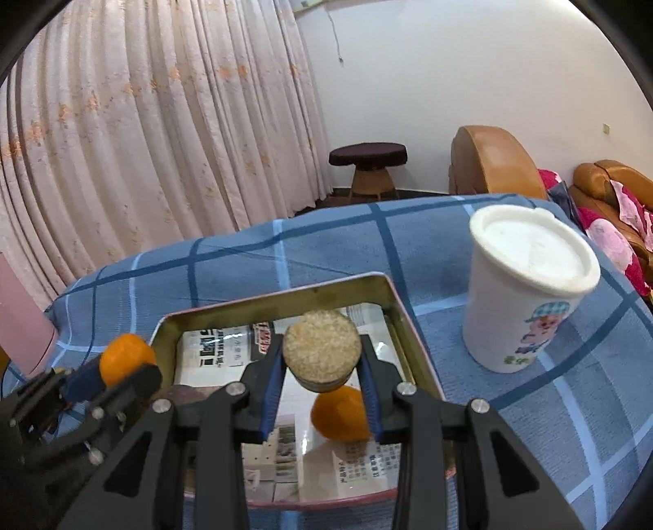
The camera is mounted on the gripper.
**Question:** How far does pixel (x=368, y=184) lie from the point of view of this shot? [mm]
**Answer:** I'd say 1819 mm.

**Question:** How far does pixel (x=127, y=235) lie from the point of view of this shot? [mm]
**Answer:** I'd say 884 mm.

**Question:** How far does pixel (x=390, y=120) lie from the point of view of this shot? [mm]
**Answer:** I'd say 1849 mm.

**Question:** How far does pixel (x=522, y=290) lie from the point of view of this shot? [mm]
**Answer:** I'd say 95 mm.

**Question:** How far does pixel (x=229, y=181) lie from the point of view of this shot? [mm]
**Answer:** I'd say 1309 mm.

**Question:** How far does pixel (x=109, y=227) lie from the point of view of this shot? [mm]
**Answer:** I'd say 770 mm.

